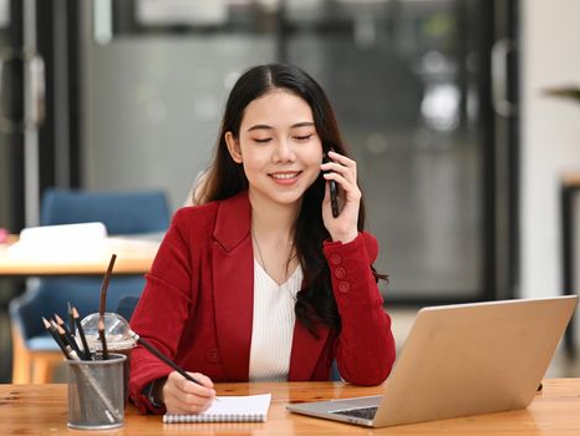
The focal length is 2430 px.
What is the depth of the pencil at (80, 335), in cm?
349.9
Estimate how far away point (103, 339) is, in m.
3.496
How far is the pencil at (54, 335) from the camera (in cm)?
351.3
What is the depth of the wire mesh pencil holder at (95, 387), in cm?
347.4
